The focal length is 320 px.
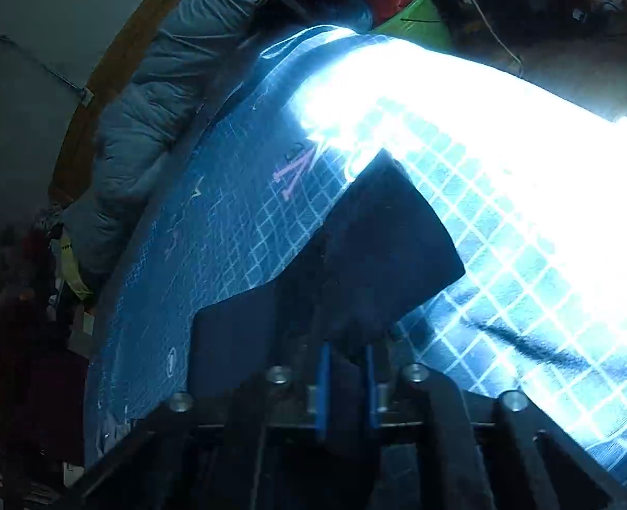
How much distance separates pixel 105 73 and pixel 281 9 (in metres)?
1.064

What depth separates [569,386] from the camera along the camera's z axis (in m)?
0.072

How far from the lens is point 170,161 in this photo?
0.950 m

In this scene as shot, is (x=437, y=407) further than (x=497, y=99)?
No

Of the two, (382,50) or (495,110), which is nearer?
(495,110)

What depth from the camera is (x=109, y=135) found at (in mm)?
895

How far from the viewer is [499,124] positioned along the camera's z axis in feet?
0.429

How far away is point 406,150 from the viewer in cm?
17.3

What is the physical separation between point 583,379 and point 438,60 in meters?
0.216

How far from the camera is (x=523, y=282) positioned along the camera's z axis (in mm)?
98

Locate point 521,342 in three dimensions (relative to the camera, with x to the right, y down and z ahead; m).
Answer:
(0.071, 0.032, 0.091)

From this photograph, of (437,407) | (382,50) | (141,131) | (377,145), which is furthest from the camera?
(141,131)

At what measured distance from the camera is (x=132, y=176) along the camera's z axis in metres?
0.940

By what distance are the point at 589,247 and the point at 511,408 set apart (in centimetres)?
6.7

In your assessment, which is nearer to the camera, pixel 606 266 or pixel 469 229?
pixel 606 266

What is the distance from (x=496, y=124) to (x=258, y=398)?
157mm

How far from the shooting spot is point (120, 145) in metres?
0.899

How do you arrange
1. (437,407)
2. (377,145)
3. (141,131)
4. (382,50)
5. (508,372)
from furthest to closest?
(141,131), (382,50), (377,145), (508,372), (437,407)

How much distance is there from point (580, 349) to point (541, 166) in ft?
0.254

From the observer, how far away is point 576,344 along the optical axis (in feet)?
0.251

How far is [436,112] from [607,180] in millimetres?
110

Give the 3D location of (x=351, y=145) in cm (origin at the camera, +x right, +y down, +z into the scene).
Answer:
(2.6, -7.8, 21.7)

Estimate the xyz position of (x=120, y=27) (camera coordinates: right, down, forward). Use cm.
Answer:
(-96.1, -104.5, 102.7)
